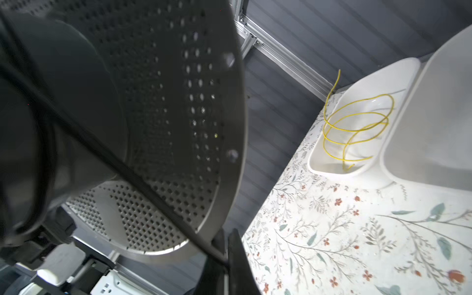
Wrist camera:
[request] Sideways and up-down adjustment to point the claw at the grey spool (millimeters)?
[reply] 21 millimeters left / 90 millimeters up
[request] How far should the end effector advance along its axis to be level with the grey spool (millimeters)?
[reply] 8 millimeters
